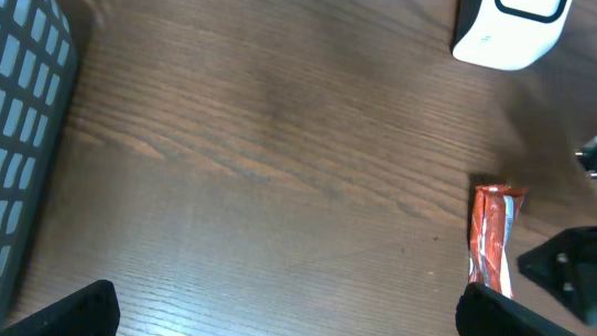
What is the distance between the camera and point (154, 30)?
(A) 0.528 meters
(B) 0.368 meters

(B) 0.368 meters

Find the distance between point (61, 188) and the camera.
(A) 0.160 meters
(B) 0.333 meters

(B) 0.333 meters

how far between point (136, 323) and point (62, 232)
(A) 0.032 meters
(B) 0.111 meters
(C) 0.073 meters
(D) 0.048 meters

(B) 0.111 meters

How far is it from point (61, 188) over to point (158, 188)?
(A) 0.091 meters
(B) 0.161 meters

(A) 0.091 meters

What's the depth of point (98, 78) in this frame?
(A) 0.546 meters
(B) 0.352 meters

(B) 0.352 meters

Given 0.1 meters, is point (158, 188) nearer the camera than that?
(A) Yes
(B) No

(B) No

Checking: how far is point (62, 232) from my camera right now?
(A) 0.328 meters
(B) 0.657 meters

(A) 0.328 meters

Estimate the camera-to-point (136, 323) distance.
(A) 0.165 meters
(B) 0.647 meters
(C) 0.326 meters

(C) 0.326 meters

